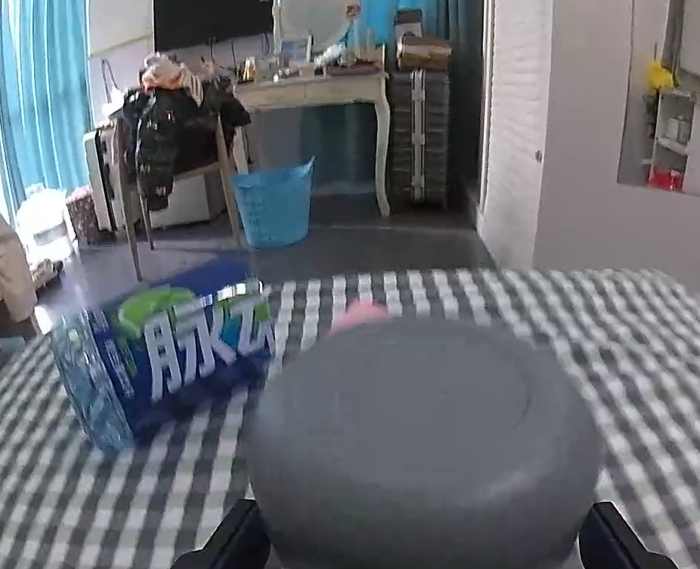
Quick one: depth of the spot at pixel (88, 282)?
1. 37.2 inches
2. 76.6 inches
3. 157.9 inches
2
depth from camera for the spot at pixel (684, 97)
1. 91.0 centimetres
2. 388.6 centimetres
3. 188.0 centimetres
1
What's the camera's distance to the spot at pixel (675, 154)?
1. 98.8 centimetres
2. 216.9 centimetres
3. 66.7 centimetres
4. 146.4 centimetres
1
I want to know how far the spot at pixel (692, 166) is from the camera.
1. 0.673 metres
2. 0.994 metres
2
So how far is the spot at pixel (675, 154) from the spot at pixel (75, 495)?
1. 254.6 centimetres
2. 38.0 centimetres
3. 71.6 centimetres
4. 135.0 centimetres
4
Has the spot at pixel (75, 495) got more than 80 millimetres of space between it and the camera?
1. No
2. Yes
2
